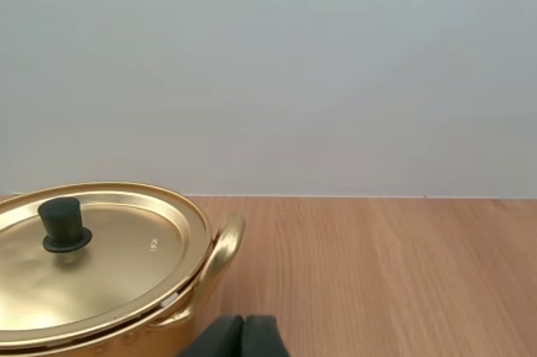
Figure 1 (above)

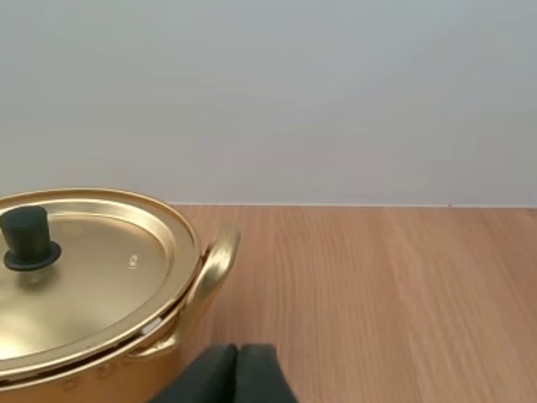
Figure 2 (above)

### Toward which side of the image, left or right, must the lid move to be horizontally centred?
right

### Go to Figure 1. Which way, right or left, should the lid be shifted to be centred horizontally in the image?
right

